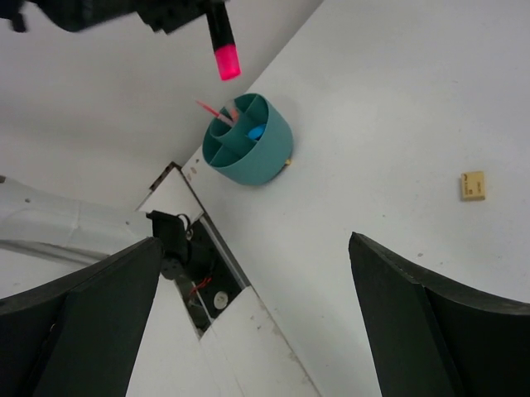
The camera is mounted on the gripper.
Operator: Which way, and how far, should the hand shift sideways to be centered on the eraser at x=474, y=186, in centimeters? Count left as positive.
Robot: -25
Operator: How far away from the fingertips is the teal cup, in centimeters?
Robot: 38
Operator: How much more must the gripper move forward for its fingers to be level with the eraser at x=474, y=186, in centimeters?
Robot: 17
